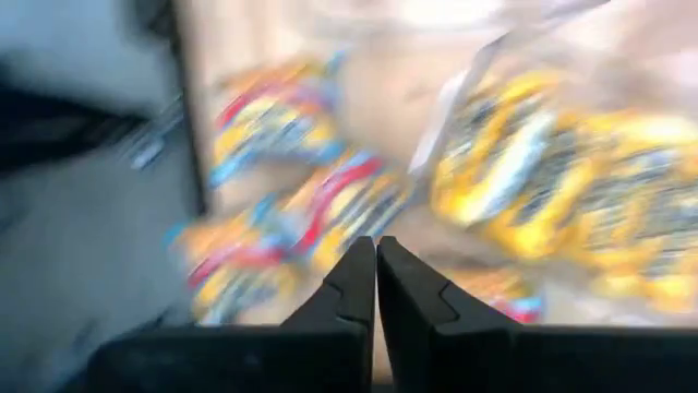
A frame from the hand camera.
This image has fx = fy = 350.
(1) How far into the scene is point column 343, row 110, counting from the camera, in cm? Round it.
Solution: About 38 centimetres
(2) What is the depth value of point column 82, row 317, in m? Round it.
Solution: About 1.39 metres
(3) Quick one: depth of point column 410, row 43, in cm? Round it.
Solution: About 36 centimetres
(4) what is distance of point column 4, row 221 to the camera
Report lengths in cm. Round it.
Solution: About 139 centimetres
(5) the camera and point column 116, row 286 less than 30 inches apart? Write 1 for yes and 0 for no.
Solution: 0
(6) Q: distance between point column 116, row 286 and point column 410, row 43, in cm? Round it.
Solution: About 146 centimetres
